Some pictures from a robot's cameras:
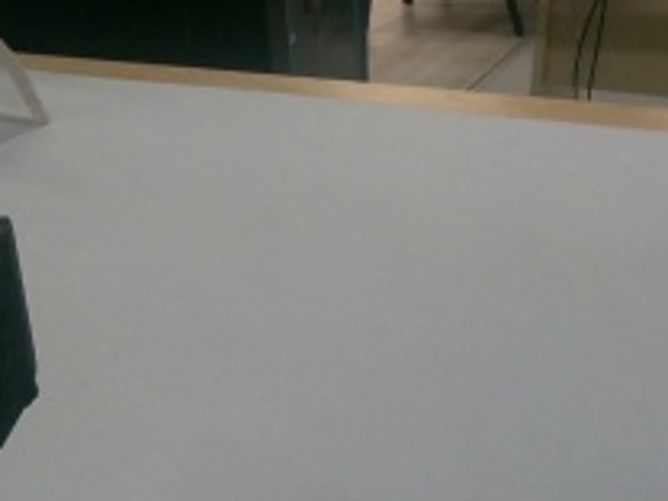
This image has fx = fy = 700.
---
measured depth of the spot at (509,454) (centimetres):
21
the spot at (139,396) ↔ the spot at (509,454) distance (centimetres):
13
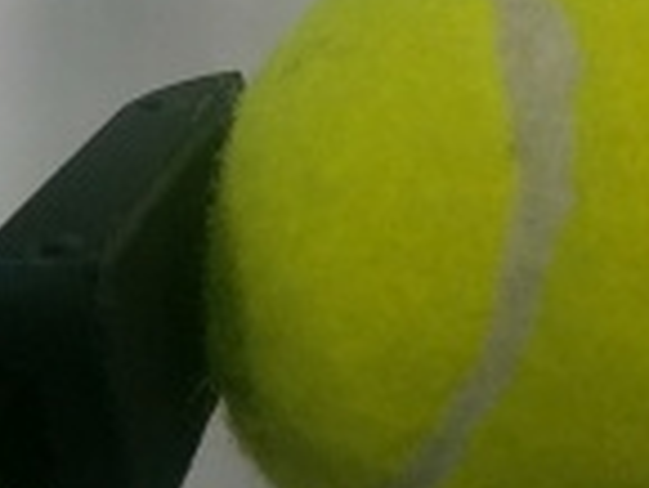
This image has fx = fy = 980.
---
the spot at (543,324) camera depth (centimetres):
6
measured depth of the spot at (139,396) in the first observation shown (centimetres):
24
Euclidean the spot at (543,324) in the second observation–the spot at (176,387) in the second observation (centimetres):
4
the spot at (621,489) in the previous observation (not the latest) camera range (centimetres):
19
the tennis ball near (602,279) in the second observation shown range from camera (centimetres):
6
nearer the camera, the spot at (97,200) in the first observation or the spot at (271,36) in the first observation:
spot at (97,200) in the first observation
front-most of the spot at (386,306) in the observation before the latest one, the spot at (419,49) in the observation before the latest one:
spot at (386,306) in the observation before the latest one
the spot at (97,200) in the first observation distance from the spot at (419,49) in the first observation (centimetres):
285
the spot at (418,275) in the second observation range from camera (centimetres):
7
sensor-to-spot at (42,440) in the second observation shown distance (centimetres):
8
